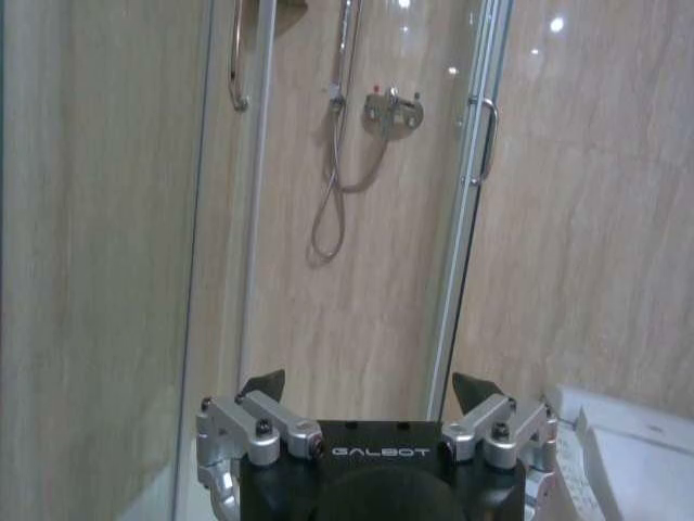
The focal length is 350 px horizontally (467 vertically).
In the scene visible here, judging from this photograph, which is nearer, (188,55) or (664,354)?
(188,55)

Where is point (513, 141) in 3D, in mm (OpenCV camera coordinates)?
(564, -322, 1250)

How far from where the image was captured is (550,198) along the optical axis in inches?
49.21

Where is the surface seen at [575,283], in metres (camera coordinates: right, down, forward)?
(0.789, 0.053, 1.261)

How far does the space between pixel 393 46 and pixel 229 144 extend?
65.8 cm

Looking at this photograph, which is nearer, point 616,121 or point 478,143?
point 478,143

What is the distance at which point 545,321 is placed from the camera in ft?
4.214

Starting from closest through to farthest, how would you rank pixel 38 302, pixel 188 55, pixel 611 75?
pixel 38 302 < pixel 188 55 < pixel 611 75

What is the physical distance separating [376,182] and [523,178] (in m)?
0.518

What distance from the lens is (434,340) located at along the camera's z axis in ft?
3.098

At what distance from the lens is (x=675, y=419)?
112.0 centimetres

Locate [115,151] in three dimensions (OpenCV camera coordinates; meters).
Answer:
(-0.549, -0.194, 0.815)

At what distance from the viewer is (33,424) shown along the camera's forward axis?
70.5cm

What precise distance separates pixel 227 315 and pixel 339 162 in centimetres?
64.0

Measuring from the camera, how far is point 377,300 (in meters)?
1.356

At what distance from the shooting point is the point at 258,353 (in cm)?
143.1

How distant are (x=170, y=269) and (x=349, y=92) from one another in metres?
0.769

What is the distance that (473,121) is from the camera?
0.879 m

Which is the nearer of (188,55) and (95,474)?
(95,474)

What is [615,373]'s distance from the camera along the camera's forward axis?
1264mm

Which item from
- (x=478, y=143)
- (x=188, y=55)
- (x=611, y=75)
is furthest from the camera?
(x=611, y=75)

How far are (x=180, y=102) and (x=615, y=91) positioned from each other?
1.389 metres

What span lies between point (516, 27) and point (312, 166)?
78.6 centimetres
